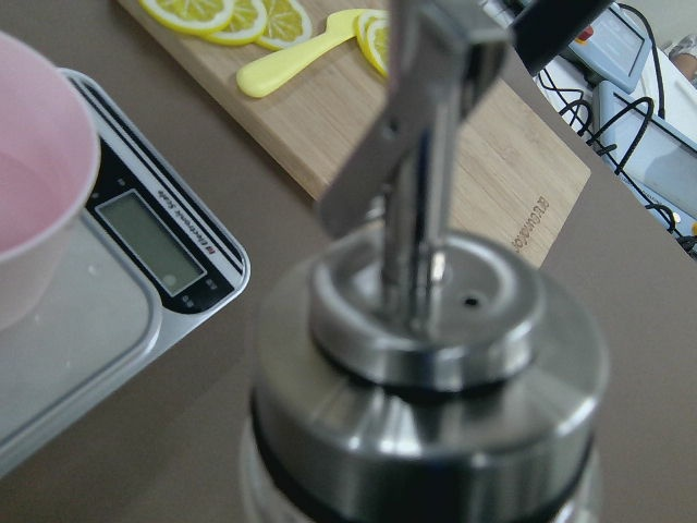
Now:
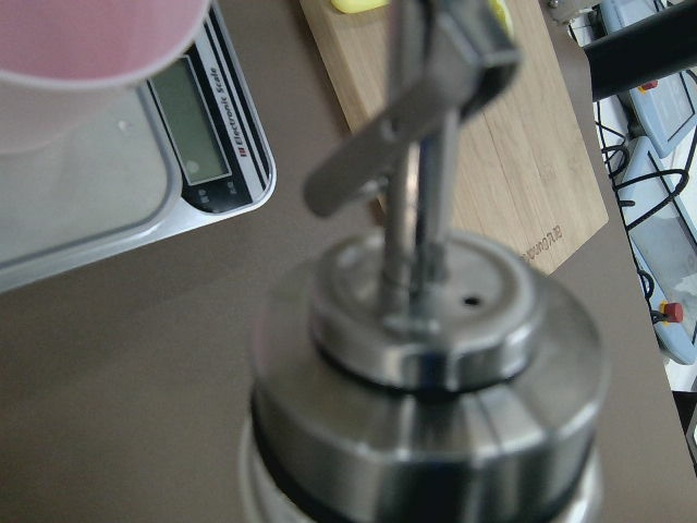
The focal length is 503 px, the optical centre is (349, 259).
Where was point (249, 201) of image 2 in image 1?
[231, 289]
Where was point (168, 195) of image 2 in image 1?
[152, 312]
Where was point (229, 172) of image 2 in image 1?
[204, 272]
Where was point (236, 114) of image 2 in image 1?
[194, 220]
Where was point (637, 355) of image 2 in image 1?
[682, 286]
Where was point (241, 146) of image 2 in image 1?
[207, 245]
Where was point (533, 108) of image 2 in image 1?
hidden
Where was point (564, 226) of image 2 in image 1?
[547, 194]
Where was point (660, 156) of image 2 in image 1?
[627, 92]
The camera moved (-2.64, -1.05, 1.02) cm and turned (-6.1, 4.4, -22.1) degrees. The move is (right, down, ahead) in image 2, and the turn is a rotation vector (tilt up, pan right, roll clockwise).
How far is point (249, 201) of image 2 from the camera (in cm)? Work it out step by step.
In image 1: (231, 289)
Lens distortion: small
Without the rotation = (231, 289) rotated by (6.1, -4.4, 22.1) degrees = (197, 181)
Disparity in x = 197 − 249 = -52 px
Pixels from centre = 197 − 349 = -152 px
Depth = (focal length × move right − pixels from centre × move ahead) / disparity = (503 × (-2.64) − (-152) × 1.02) / (-52) = (-1327.92 − (-155.04)) / (-52) = -1172.88 / (-52) = 22.6 cm
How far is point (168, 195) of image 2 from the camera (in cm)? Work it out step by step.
In image 1: (152, 312)
Lens distortion: small
Without the rotation = (152, 312) rotated by (6.1, -4.4, 22.1) degrees = (111, 172)
Disparity in x = 111 − 168 = -57 px
Pixels from centre = 111 − 349 = -238 px
Depth = (focal length × move right − pixels from centre × move ahead) / disparity = (503 × (-2.64) − (-238) × 1.02) / (-57) = (-1327.92 − (-242.76)) / (-57) = -1085.16 / (-57) = 19.0 cm
